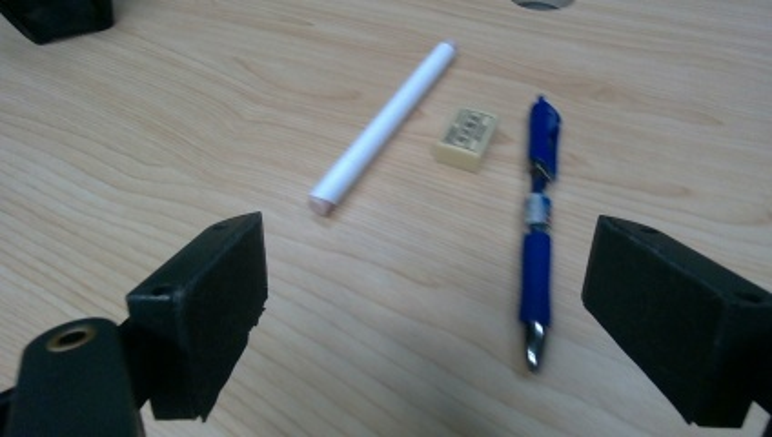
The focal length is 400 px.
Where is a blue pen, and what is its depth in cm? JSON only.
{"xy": [545, 117], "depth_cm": 20.1}
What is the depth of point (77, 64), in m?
0.272
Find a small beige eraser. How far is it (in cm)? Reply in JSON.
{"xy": [459, 150], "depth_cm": 18.8}
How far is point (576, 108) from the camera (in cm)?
21.9
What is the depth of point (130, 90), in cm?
25.0
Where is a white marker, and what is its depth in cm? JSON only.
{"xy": [328, 193], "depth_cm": 17.7}
